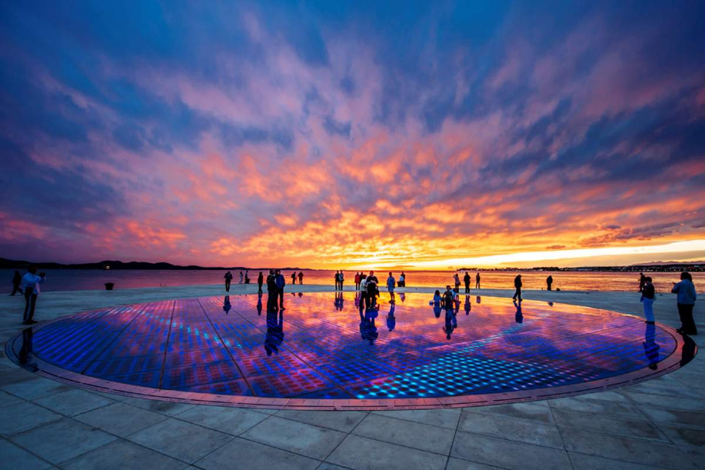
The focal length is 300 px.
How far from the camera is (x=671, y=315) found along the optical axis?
43.9ft

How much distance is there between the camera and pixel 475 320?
1279 cm

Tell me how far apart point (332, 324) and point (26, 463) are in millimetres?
9027

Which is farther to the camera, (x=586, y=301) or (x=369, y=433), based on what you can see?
(x=586, y=301)

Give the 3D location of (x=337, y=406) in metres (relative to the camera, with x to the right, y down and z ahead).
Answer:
(-0.23, 2.61, 4.59)

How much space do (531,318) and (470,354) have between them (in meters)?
7.09

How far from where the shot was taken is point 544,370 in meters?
6.40

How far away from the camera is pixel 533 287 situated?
146 feet

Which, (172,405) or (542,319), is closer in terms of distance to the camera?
(172,405)

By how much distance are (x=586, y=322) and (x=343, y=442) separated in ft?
41.7

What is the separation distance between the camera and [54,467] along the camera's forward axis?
3131mm

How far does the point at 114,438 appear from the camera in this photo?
369 centimetres

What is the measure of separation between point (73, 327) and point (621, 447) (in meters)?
14.5

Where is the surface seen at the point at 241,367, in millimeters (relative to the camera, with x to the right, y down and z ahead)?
(-2432, 2900, 6586)

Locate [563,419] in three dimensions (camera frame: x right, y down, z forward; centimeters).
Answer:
(293, 255, 418)

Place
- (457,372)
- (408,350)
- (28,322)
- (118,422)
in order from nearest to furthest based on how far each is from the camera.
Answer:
(118,422) → (457,372) → (408,350) → (28,322)

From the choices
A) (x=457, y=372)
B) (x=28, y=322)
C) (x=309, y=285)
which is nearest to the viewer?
(x=457, y=372)

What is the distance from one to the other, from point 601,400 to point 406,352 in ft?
13.4

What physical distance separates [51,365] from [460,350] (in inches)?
375

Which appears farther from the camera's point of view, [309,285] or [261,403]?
[309,285]

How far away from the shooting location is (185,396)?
4988 mm

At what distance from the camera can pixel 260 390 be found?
5348mm

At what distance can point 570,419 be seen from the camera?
13.6ft
